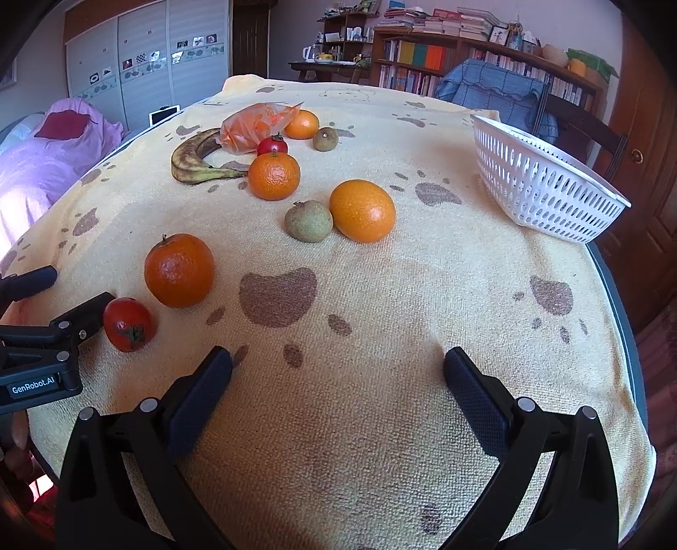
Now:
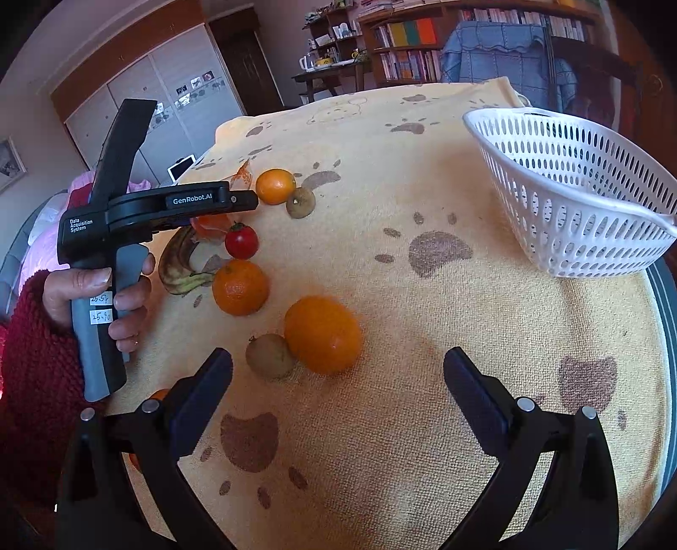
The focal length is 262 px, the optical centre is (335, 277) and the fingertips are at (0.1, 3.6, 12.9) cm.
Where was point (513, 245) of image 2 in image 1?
[491, 205]
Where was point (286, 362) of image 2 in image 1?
[326, 226]
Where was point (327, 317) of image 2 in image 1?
[371, 193]
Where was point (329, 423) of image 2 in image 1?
[368, 277]
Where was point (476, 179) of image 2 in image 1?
[465, 165]
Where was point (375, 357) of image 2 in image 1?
[399, 239]
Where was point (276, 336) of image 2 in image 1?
[321, 204]
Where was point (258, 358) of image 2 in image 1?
[300, 218]
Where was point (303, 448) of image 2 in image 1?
[346, 297]
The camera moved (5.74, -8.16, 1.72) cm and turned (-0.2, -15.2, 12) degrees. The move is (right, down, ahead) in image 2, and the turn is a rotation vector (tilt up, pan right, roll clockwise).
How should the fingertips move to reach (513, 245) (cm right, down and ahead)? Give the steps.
Same point in image 1: (491, 205)
Lens distortion: too large to triangulate
Estimated depth: about 15.3 cm
Right of the camera: about 12.7 cm
Down from the camera: about -2.3 cm
From the fingertips = (right, down, depth) - fingertips = (12.7, -2.3, 15.3) - (0.1, 3.6, 12.9) = (12.6, -5.9, 2.4) cm
If I closed now, would that point be between the fingertips? no
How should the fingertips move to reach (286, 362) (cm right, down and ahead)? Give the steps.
Same point in image 1: (326, 226)
Lens distortion: small
Corrected for the turn = (326, 226) rotated by (0.2, 15.2, -12) degrees = (385, 220)
Shift in y = 220 - 362 = -142 px
Pixels from centre = 220 - 277 = -57 px
Depth = (focal length * move down - pixels from centre * move ahead) / shift = (262 * (-8.16) - (-57) * 1.72) / (-142) = (-2137.92 - (-98.04)) / (-142) = -2039.88 / (-142) = 14.4 cm
Right of the camera: about -2.8 cm
Down from the camera: about 4.9 cm
From the fingertips = (right, down, depth) - fingertips = (-2.8, 4.9, 14.4) - (0.1, 3.6, 12.9) = (-2.9, 1.3, 1.5) cm
If I closed now, would that point be between the fingertips? maybe
